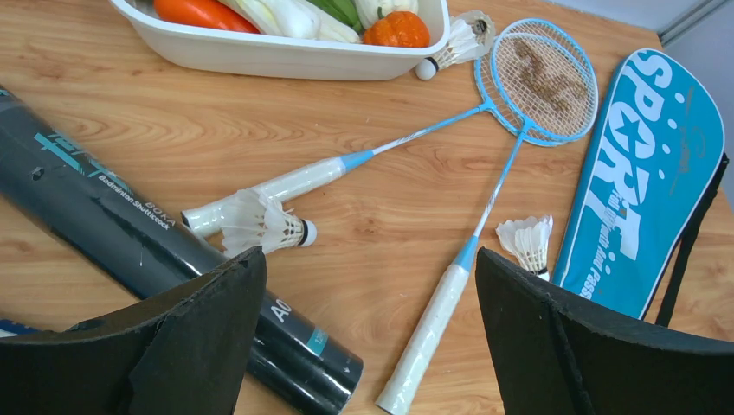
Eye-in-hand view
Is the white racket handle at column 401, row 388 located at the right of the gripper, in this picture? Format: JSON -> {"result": true}
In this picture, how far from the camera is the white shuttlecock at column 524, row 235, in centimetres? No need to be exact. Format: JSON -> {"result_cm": 42}
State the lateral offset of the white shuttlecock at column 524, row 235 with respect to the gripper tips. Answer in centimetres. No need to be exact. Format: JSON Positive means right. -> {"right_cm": 17}
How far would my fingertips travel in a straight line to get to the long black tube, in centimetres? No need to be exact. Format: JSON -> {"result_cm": 25}
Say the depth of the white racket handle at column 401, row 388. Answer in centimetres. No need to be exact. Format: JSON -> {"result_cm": 34}
